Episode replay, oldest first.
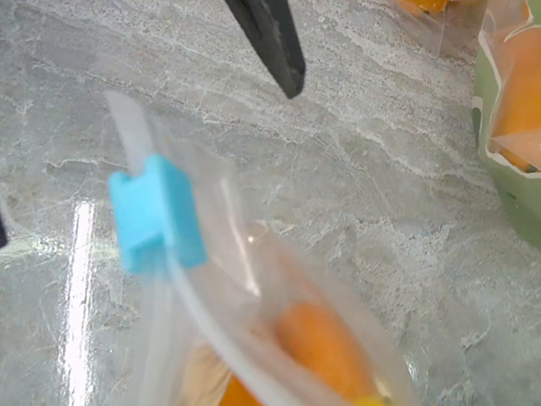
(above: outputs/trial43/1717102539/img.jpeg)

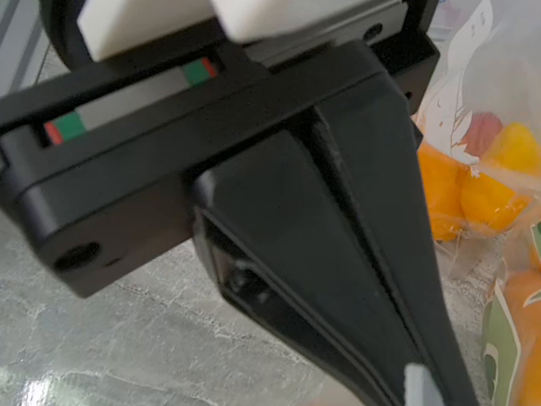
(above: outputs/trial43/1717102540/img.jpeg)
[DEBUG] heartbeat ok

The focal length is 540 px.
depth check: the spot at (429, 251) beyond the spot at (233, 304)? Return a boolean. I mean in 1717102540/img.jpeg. False
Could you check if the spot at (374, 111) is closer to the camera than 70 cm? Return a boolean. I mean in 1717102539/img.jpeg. True
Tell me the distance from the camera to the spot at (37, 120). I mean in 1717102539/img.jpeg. 47.5 cm.
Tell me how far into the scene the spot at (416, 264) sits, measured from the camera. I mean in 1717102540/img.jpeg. 10.6 cm.
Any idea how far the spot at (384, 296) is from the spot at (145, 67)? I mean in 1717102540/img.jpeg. 6.1 cm.
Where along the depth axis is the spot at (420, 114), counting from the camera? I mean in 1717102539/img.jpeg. 43.7 cm.
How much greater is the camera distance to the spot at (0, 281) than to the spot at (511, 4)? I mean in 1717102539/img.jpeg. 11.8 cm.
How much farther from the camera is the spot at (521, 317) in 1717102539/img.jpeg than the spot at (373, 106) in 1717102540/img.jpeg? 27.4 cm.
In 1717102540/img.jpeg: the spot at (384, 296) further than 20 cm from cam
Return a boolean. False
